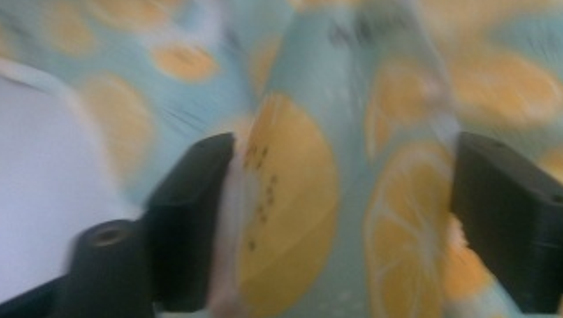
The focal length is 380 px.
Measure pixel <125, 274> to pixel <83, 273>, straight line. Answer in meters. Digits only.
0.007
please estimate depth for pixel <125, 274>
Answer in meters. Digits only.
0.064
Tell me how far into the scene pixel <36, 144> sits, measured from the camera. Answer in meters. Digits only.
0.154
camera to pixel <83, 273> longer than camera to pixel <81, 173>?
no
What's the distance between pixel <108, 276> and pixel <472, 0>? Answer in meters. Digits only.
0.164
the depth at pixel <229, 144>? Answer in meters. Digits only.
0.112
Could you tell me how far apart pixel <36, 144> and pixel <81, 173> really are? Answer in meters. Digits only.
0.024
